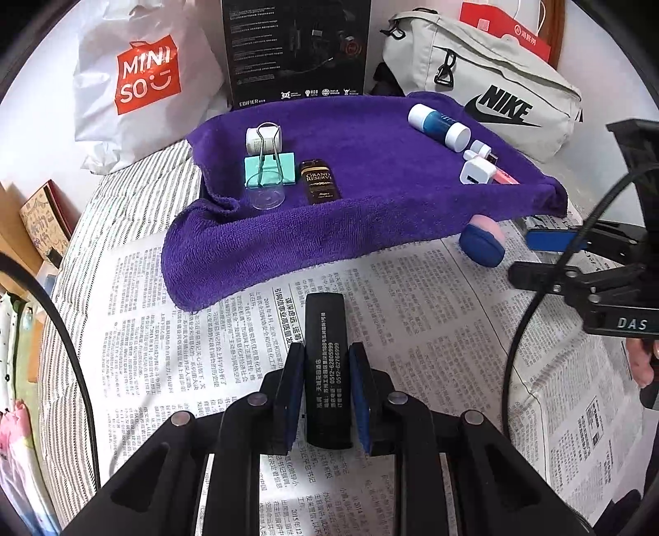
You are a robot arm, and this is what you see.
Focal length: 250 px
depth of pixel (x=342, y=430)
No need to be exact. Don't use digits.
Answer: Ten centimetres
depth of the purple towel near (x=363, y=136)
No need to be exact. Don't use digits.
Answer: Twenty-four centimetres
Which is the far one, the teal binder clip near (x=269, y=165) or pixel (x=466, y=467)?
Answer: The teal binder clip near (x=269, y=165)
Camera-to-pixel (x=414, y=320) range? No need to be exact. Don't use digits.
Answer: Fourteen centimetres
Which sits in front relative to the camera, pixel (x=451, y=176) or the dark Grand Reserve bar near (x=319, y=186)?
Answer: The dark Grand Reserve bar near (x=319, y=186)
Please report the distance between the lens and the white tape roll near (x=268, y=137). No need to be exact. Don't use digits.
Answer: Twenty centimetres
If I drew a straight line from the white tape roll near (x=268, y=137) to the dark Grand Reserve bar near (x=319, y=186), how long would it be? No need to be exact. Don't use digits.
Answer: Eight centimetres
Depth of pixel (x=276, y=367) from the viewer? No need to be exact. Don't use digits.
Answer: Twelve centimetres
